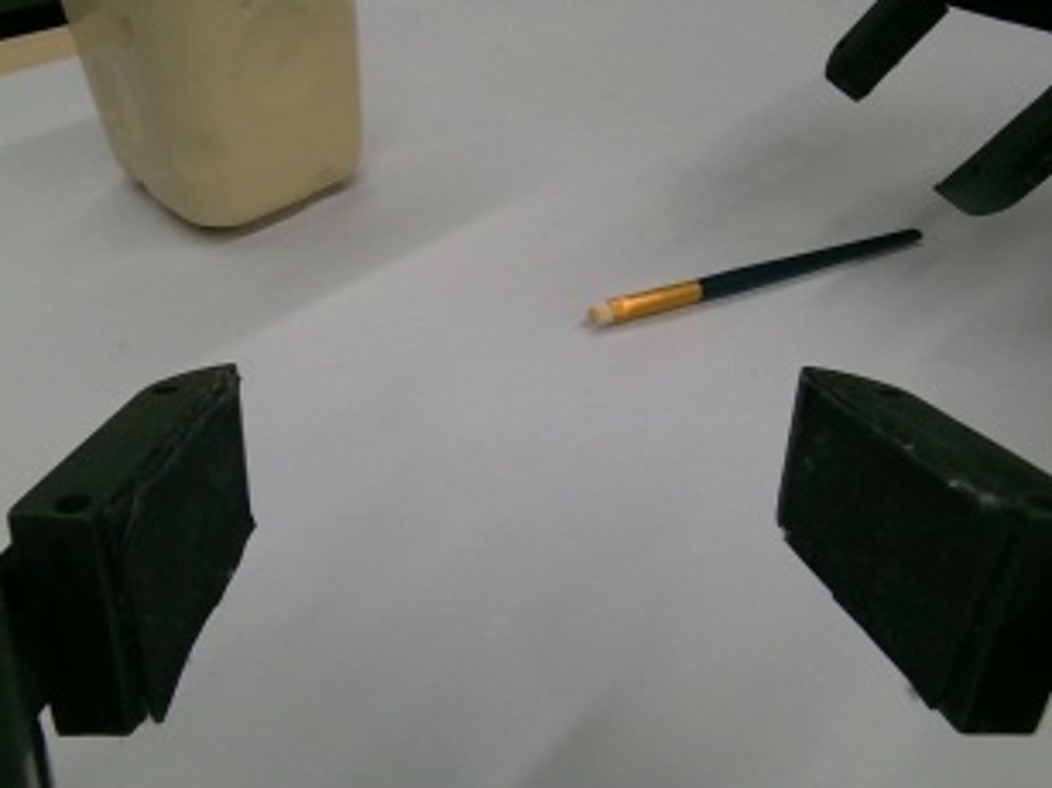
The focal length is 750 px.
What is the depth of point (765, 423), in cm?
22.7
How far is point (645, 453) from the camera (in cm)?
21.7
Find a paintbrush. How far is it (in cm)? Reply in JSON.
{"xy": [755, 275], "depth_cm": 26.9}
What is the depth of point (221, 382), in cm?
9.8
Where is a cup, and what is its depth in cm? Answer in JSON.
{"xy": [224, 104], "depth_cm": 24.1}
